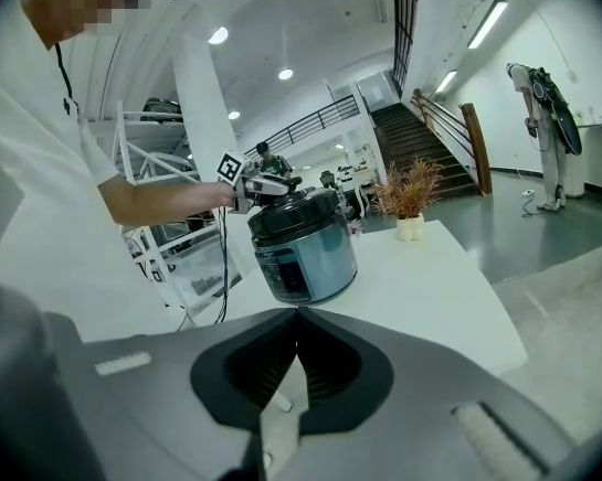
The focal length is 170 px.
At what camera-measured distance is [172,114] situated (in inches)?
33.05

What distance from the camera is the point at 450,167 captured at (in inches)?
83.09

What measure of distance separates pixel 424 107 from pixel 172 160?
501.7 cm

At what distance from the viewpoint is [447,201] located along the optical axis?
1.959 meters

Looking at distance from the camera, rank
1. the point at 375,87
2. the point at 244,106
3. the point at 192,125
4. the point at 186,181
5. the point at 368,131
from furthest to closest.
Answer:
the point at 244,106, the point at 375,87, the point at 368,131, the point at 186,181, the point at 192,125

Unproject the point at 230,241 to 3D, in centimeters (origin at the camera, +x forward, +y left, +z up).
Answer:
(110.3, 48.7, -0.7)

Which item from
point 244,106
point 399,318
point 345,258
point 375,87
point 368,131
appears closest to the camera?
point 399,318

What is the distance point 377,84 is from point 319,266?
25.278 feet

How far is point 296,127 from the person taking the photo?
19.588 ft

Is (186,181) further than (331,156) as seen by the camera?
No

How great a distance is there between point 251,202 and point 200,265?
936mm

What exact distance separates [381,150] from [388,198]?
7.079 ft

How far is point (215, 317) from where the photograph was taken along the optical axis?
495 mm

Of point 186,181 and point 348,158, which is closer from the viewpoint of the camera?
point 186,181

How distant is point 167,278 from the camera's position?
0.813 metres

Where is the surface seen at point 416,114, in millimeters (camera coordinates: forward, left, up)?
(3430, -3330, 3553)

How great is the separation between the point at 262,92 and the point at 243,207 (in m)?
7.377

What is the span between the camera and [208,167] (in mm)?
960

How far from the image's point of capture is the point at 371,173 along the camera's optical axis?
2.452 meters

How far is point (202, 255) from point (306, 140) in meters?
6.572

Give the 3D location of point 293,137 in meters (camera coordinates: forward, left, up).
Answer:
(6.193, 0.323, 4.275)

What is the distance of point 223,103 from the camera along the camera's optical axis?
969 millimetres
